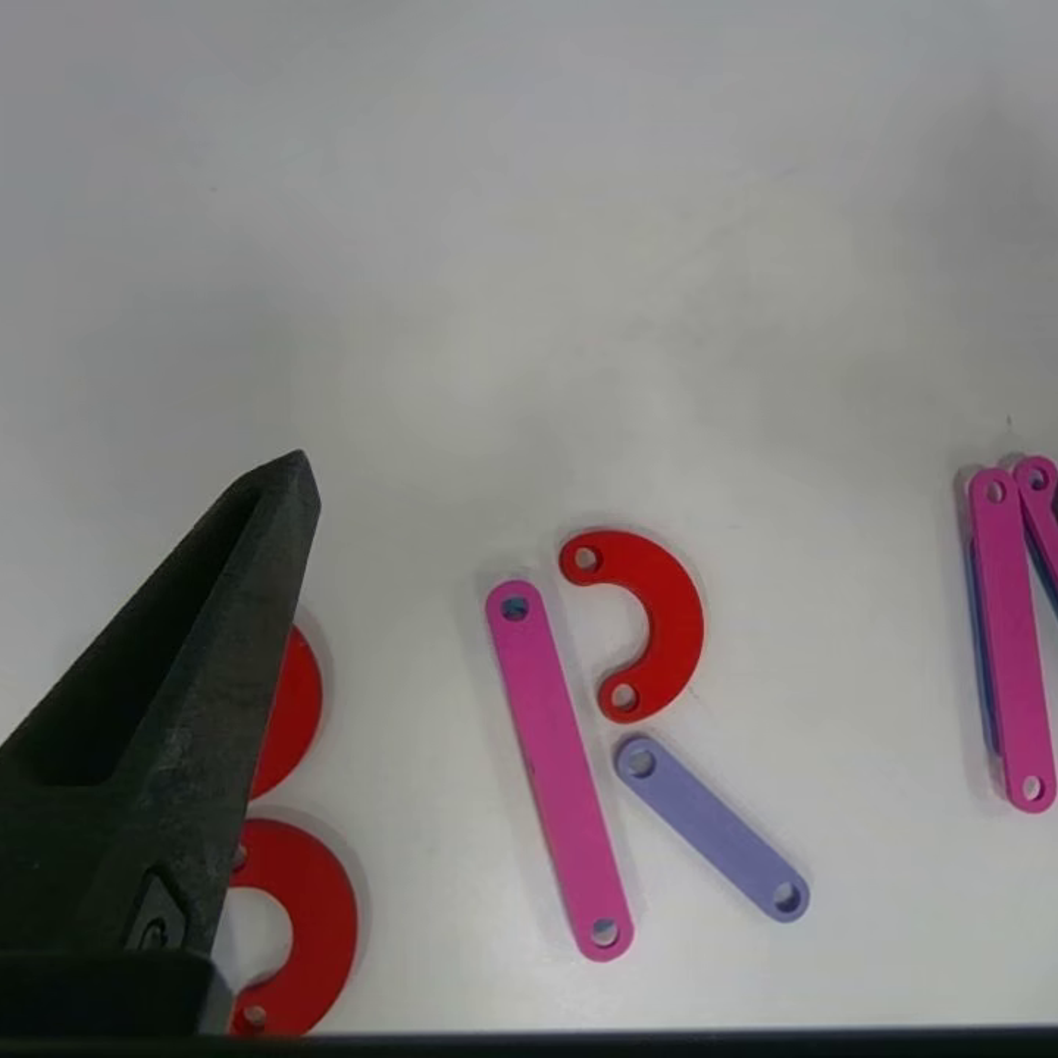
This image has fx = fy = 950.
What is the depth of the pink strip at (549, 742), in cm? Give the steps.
True span ≈ 13.1 cm
Edge pixels: (506, 582), (609, 959)
Apparent span = sqrt((609 - 506)^2 + (959 - 582)^2) = 391 px
Distance = focal length * true span / apparent span = 950 * 13.1 / 391 = 31.8 cm
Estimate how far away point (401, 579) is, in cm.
32.9
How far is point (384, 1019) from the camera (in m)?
0.31
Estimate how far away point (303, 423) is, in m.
0.33
